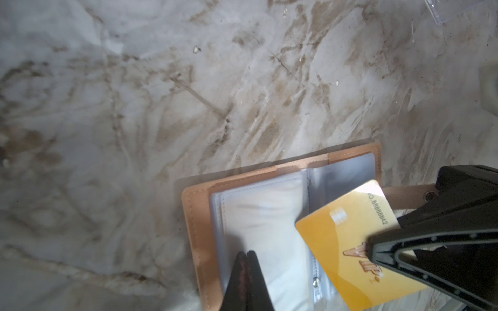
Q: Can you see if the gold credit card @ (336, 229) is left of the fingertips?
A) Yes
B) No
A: B
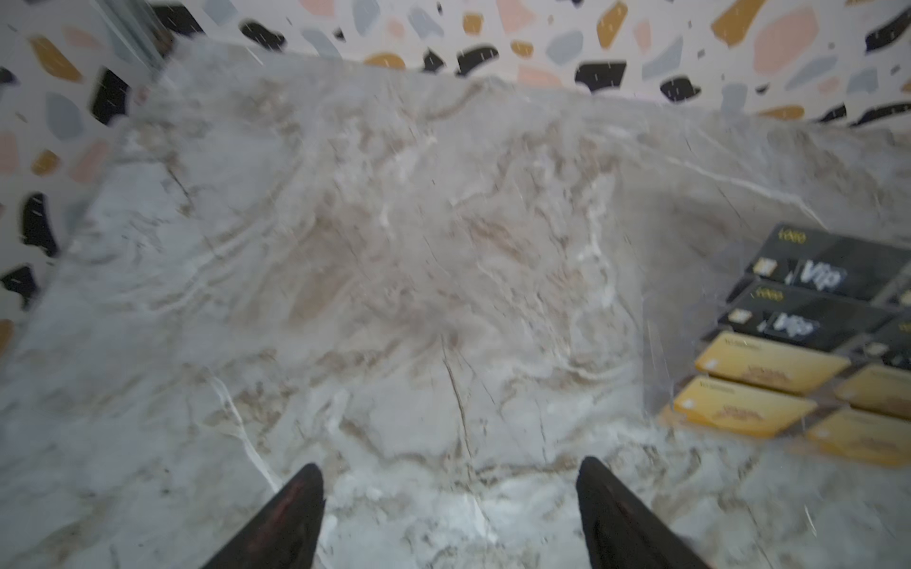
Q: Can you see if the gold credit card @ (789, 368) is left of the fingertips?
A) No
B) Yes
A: A
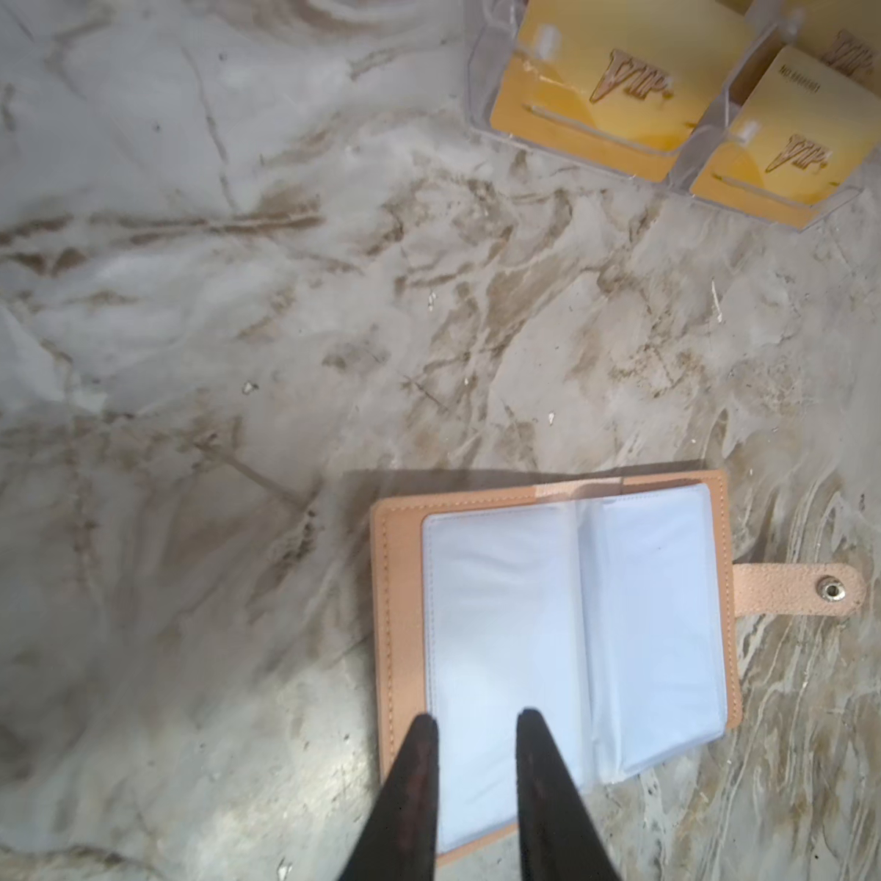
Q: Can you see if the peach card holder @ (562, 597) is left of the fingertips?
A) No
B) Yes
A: A
